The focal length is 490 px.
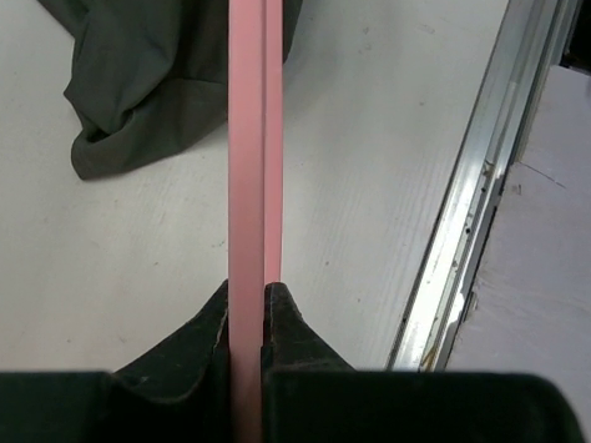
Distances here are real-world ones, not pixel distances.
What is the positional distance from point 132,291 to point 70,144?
0.461 ft

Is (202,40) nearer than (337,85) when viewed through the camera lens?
Yes

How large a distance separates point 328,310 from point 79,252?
0.212 meters

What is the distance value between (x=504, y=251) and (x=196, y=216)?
24.9cm

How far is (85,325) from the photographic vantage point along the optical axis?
0.389m

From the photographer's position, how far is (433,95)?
1.370ft

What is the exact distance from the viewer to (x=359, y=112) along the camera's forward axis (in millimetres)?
416

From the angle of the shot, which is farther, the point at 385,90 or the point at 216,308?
the point at 385,90

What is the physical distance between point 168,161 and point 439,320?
25.6 cm

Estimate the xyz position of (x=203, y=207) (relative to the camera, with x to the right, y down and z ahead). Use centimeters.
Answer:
(-7.6, -1.1, 40.5)

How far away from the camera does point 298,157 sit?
412mm

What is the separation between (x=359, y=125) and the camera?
414mm

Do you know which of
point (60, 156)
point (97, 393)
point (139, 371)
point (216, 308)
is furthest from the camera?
point (60, 156)

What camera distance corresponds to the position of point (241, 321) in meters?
0.096

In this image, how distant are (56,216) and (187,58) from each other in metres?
0.173

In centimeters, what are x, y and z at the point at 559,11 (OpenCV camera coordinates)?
(22.4, -17.8, 42.9)

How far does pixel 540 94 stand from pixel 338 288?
0.232 meters

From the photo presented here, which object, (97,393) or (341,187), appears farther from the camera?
(341,187)

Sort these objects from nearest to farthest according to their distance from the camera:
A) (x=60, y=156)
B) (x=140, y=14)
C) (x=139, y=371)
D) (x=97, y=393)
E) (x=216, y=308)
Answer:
(x=97, y=393) < (x=139, y=371) < (x=216, y=308) < (x=140, y=14) < (x=60, y=156)

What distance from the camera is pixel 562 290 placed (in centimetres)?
38.6

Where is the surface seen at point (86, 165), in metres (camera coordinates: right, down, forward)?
(-0.169, -0.045, 0.389)

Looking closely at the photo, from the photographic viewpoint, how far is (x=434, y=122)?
41.3 cm

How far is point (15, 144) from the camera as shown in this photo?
41.8cm
